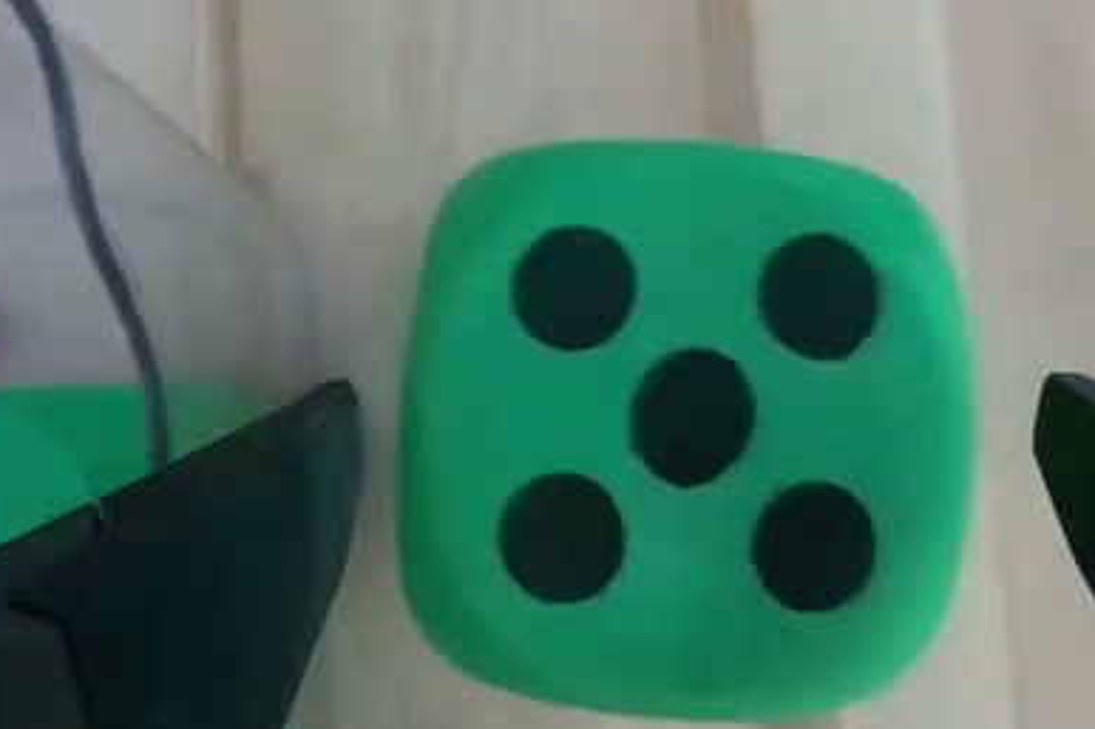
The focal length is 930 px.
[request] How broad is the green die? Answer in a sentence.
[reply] Width-wise, the green die comes in at 7.6 cm.
